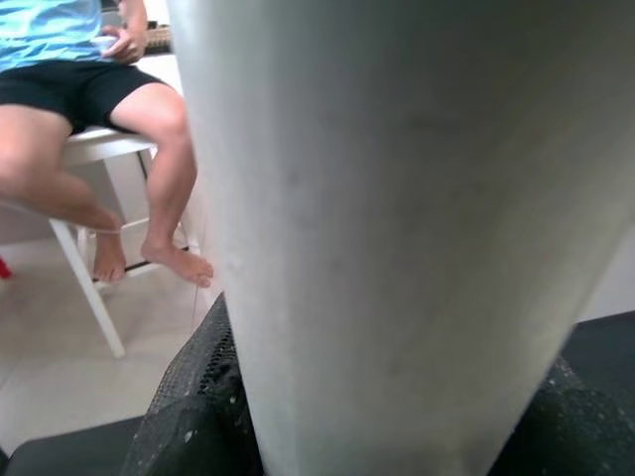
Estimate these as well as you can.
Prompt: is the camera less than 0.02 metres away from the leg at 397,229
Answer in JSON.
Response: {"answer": false}

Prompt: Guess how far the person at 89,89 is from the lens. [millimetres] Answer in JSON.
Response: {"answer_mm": 988}

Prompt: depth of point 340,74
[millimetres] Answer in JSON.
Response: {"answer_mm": 39}

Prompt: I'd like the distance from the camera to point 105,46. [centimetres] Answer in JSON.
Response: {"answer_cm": 101.0}

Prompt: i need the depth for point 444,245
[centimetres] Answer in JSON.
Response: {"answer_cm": 4.6}

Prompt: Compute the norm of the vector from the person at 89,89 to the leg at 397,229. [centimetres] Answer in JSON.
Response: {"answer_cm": 115.9}

